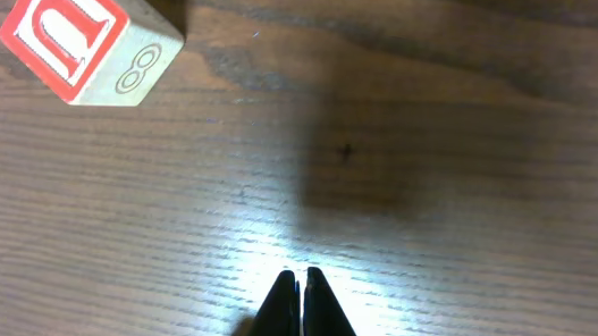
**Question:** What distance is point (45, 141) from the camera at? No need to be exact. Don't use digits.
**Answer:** Fourteen centimetres.

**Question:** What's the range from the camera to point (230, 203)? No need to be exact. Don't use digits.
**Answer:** Thirteen centimetres.

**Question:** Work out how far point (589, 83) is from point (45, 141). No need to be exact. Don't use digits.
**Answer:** Eighteen centimetres.

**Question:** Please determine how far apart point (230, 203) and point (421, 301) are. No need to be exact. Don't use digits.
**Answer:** Seven centimetres.

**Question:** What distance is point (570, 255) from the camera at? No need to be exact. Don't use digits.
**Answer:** Eleven centimetres.

